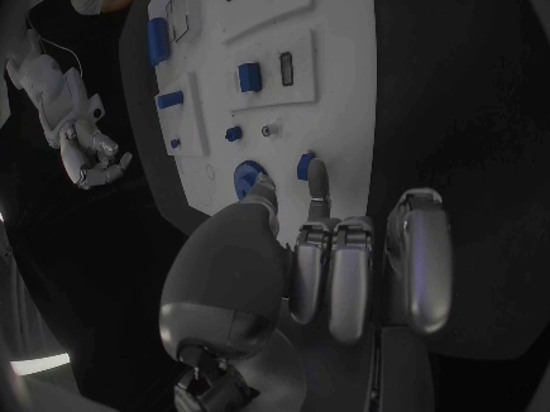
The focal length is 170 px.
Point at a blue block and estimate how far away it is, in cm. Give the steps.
Position in the image: (249, 73)
Opposite edges: (250, 63), (250, 91)
Span in pixels = 91 - 63 = 28 px
Real span: about 2.3 cm
Distance = focal length * real span / span in pixels = 170 * 2.3 / 28 = 14.0 cm
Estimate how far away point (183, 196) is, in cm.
40.1
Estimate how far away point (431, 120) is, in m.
0.103
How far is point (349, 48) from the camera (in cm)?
11.3
